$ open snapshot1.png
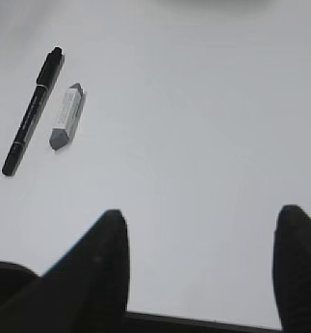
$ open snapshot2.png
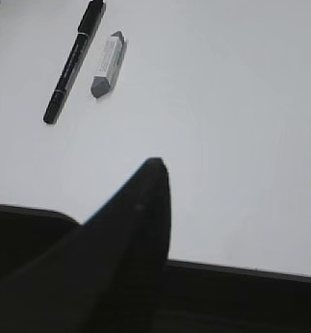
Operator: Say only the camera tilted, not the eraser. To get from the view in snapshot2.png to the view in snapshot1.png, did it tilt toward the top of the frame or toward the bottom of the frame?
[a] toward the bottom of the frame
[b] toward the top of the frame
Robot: b
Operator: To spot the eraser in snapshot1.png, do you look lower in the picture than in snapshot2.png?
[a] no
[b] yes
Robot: b
